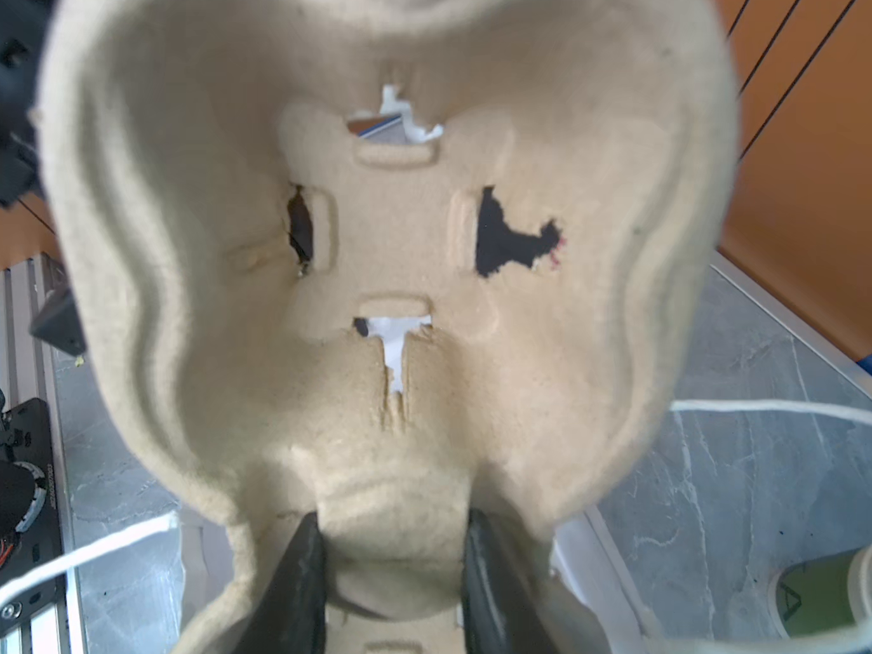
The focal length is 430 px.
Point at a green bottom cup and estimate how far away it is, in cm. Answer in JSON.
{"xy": [855, 593], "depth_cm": 25.3}
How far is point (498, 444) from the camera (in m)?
0.101
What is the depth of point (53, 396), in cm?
47.3
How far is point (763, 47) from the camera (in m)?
0.396
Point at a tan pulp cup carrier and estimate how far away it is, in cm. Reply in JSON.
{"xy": [394, 218], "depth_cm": 10.5}
